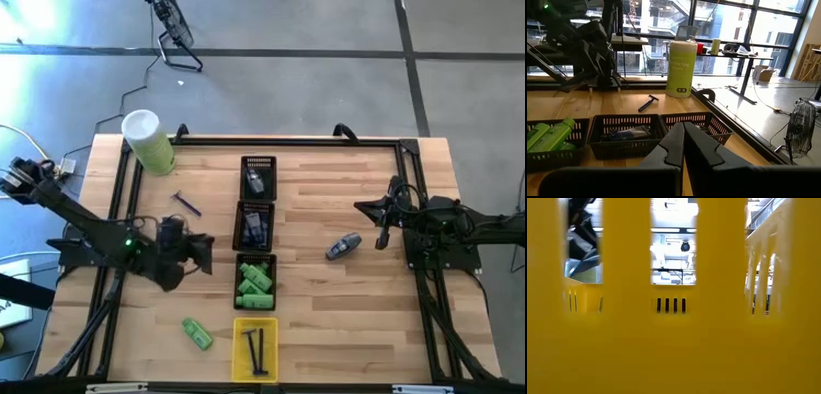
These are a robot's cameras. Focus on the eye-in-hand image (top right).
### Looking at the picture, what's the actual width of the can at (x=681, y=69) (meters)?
Maybe 0.099 meters.

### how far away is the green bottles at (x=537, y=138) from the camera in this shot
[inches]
It's 12.9 inches away.

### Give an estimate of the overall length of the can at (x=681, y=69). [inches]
About 8.5 inches.

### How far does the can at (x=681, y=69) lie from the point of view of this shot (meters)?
Maybe 0.663 meters.

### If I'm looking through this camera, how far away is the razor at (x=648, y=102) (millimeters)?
It's 616 millimeters away.

